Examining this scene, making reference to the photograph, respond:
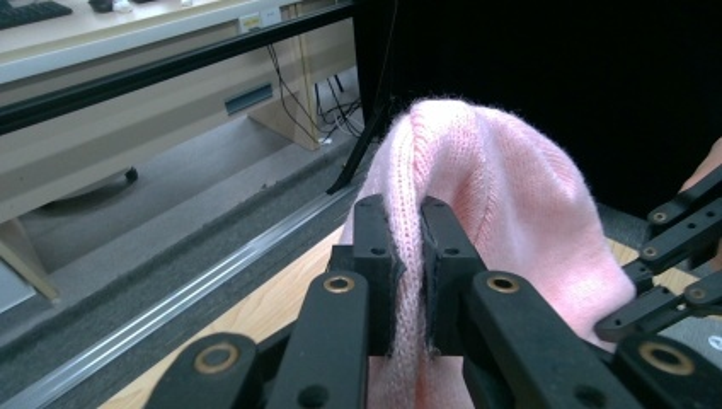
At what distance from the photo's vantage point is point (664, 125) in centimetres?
106.2

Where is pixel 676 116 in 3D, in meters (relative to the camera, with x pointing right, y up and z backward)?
(0.886, 0.247, -1.030)

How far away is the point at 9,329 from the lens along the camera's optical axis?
113.0 centimetres

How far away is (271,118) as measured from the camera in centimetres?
189.1

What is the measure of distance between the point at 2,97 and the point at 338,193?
3.425 ft

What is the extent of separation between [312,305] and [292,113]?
173.6 centimetres

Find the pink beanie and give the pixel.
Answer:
(511,205)

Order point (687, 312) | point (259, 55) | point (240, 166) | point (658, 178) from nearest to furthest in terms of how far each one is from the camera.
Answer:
1. point (687, 312)
2. point (658, 178)
3. point (259, 55)
4. point (240, 166)

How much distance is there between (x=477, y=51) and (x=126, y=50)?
1.120 metres

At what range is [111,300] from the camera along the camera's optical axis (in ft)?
3.933

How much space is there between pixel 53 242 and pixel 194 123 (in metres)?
0.725

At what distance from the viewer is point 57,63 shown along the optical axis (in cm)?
93.8

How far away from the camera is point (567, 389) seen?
0.048 m

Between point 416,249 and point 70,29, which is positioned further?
point 70,29

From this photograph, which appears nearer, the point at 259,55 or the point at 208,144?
the point at 259,55

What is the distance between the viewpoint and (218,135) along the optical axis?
192.9cm

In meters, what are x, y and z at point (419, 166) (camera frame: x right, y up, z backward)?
(0.015, 0.010, -0.098)

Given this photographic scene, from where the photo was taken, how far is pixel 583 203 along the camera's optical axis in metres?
0.175
